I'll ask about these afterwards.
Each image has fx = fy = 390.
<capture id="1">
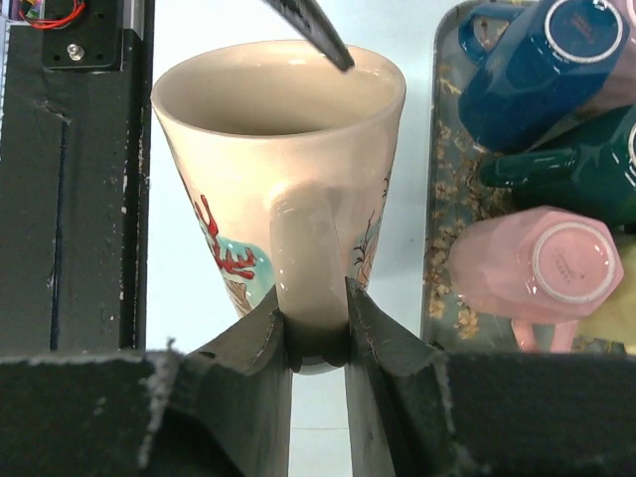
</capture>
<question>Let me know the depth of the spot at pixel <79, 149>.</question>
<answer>Approximately 35.5cm.</answer>
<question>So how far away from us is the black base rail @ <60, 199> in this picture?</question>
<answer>35.0cm or so.</answer>
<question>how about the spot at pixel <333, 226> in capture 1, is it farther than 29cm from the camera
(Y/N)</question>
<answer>N</answer>
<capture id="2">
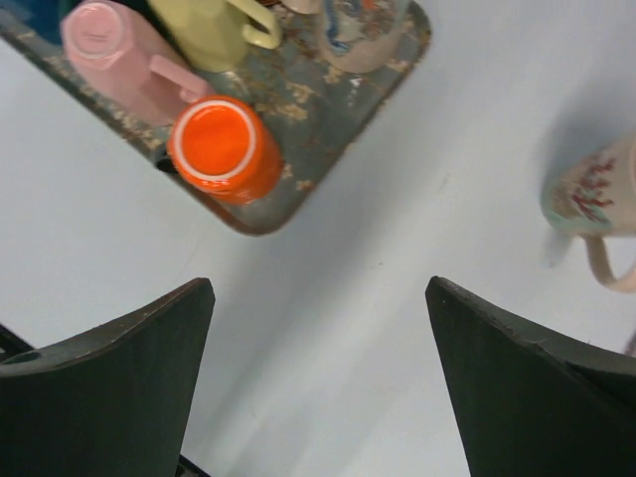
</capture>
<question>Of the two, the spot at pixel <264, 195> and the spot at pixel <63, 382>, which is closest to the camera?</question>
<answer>Going with the spot at pixel <63, 382>.</answer>
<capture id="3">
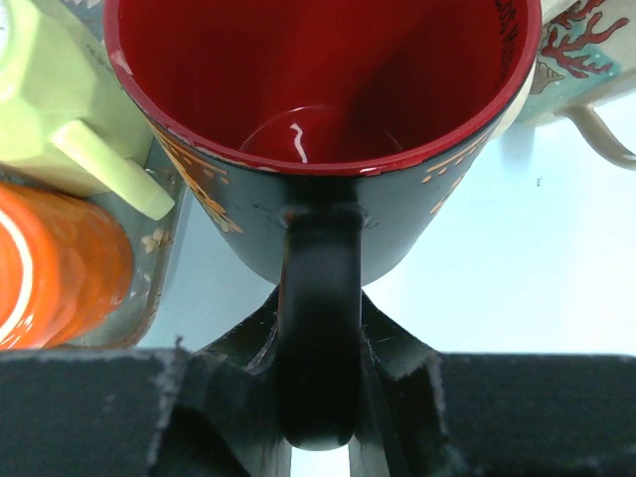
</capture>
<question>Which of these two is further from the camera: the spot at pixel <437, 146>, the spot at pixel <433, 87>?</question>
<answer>The spot at pixel <433, 87> is further.</answer>
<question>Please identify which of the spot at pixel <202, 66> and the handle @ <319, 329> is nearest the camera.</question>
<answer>That would be the handle @ <319, 329>.</answer>
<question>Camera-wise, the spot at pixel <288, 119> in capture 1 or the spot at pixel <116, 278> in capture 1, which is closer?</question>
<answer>The spot at pixel <288, 119> in capture 1 is the nearer one.</answer>
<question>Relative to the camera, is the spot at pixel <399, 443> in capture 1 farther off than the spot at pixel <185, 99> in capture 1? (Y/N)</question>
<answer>N</answer>
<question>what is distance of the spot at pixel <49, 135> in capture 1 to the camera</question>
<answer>Maybe 35.5cm.</answer>
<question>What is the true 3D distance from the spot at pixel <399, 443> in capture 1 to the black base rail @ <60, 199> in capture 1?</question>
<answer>Somewhere around 39.0cm.</answer>
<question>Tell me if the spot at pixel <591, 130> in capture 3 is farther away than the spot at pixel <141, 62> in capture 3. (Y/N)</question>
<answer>Y</answer>
